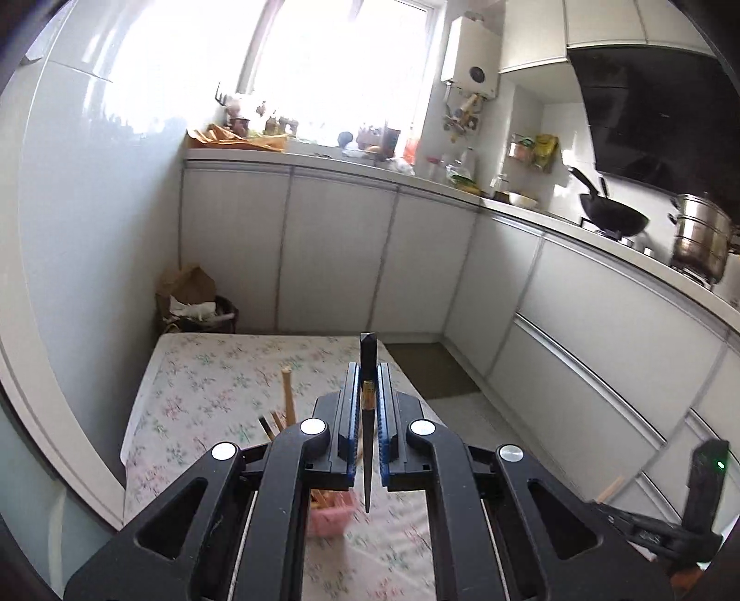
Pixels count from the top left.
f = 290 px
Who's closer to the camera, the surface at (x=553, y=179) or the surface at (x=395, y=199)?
The surface at (x=395, y=199)
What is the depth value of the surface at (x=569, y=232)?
Roughly 703 millimeters
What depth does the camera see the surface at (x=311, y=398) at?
Roughly 532 millimeters
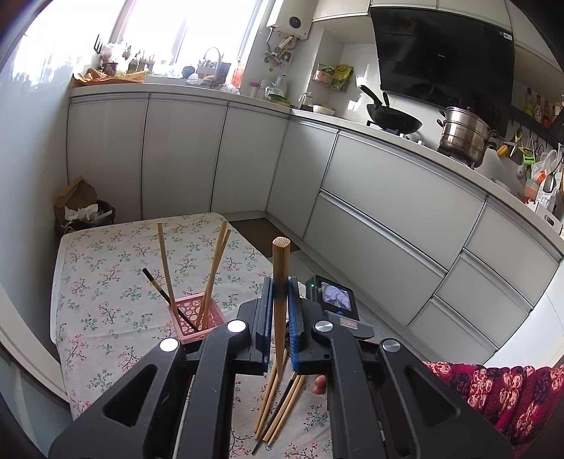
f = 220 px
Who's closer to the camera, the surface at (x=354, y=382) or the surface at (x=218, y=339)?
The surface at (x=354, y=382)
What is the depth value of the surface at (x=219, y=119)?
Roughly 942 millimeters
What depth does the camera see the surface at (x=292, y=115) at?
Roughly 1145 millimeters
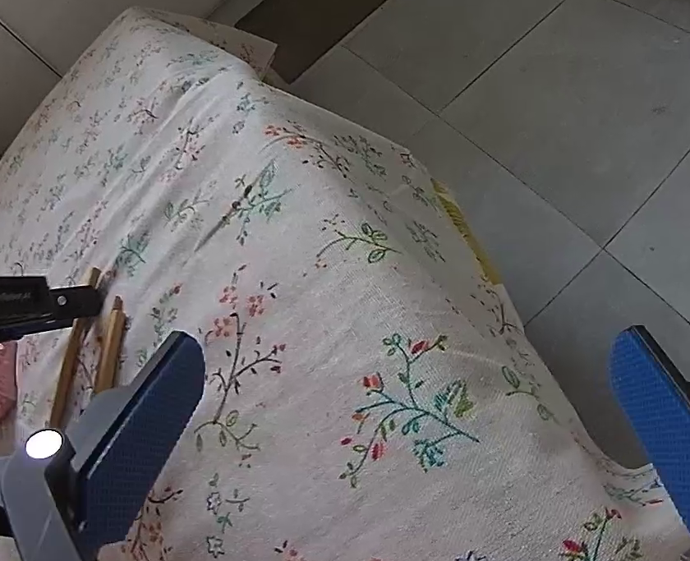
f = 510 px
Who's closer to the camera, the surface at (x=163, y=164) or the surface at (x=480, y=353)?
The surface at (x=480, y=353)
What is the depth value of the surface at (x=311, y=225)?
Roughly 208 millimeters
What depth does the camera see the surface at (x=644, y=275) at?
Roughly 411 millimeters
